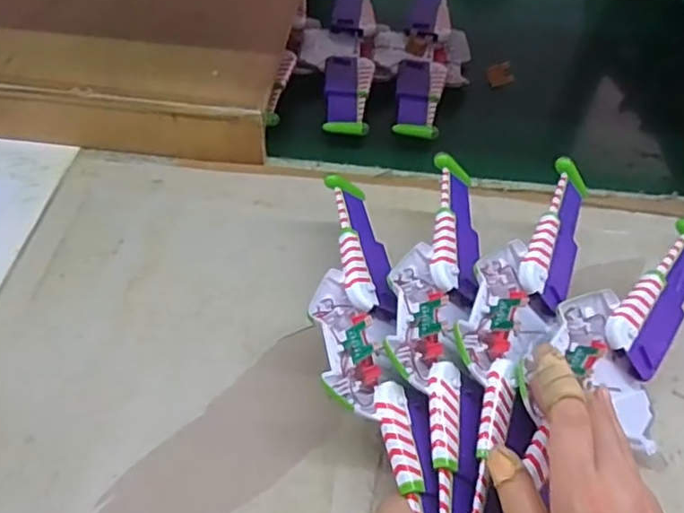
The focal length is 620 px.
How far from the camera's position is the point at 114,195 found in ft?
1.813

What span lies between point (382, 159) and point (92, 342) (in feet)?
1.086

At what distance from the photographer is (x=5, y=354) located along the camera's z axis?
0.451 metres

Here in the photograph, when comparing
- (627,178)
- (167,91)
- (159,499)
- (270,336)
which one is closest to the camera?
(159,499)

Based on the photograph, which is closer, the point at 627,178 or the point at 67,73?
the point at 67,73

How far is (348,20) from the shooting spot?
0.728m

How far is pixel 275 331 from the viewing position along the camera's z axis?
18.44 inches

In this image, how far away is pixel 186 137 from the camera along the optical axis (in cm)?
57.6

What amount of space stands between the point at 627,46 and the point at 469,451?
0.732 m

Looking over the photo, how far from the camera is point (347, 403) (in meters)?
0.364

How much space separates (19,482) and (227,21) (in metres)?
0.460

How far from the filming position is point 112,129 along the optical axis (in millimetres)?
575

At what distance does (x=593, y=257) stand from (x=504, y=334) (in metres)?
0.168

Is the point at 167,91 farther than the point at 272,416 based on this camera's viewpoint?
Yes

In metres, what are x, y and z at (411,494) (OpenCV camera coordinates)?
(0.039, 0.134, 0.350)

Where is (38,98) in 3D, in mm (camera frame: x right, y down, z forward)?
(-272, -142, 561)

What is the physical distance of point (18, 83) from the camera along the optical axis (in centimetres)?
56.2

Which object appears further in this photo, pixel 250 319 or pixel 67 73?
pixel 67 73

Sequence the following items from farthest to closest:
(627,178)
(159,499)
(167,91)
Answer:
1. (627,178)
2. (167,91)
3. (159,499)

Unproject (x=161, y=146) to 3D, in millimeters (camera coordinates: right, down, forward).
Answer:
(-169, -103, 586)

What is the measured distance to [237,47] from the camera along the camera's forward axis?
609mm

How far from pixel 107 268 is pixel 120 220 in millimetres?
52

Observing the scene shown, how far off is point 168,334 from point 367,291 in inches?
6.12
